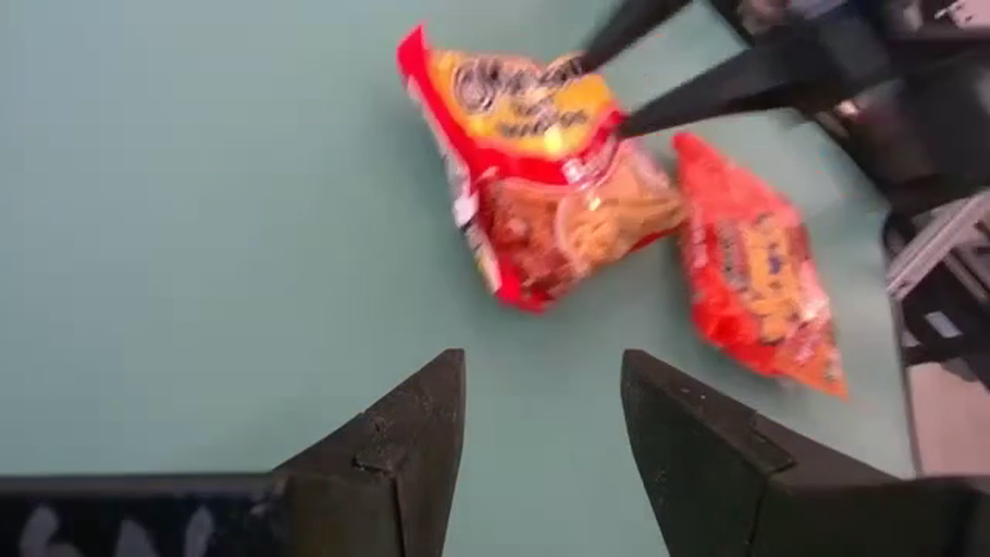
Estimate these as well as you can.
[request] remaining gripper advance to the red-and-yellow packet at [540, 170] in cm? A rough figure will do.
[reply] About 9 cm.
[request] Tell me if the tool tip is pointed at the red-and-yellow packet at [540, 170] with no more than 1 cm of miss. Yes or no?
[reply] No.
